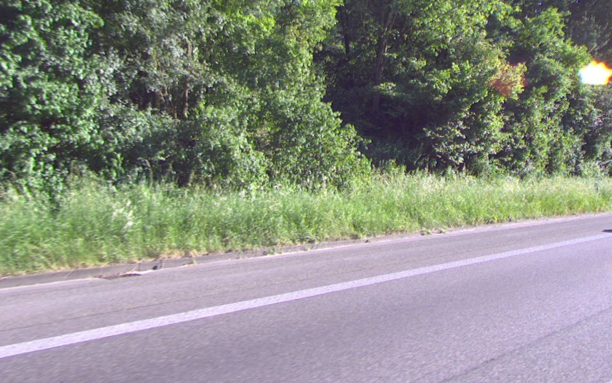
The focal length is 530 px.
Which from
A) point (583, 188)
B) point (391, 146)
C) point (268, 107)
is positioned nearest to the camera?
point (268, 107)

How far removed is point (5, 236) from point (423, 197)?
33.4 feet

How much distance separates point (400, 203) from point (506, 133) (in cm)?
1268

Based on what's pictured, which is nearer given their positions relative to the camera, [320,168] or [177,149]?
[177,149]

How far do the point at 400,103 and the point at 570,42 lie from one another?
1197 centimetres

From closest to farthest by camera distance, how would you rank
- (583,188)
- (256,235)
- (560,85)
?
(256,235)
(583,188)
(560,85)

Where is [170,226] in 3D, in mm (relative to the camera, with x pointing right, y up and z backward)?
(-2433, -605, -9431)

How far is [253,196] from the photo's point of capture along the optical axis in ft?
41.7

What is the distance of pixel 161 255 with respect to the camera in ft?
29.0

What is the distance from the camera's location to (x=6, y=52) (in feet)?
33.0

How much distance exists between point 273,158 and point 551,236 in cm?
765

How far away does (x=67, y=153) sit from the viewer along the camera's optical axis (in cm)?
1151

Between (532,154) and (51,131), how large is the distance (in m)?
21.4

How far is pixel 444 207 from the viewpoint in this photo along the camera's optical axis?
15379mm

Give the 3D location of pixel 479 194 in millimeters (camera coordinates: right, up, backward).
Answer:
(5409, -86, -17059)

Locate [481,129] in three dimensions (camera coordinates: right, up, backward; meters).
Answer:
(7.47, 2.57, -23.24)

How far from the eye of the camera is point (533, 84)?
2817 cm

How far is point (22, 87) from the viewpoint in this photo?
1005 cm

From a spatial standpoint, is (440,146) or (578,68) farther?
(578,68)

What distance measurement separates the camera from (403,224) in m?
13.4

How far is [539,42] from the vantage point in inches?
1156

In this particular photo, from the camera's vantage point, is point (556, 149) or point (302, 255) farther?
point (556, 149)

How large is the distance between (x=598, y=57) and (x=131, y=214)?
32230mm
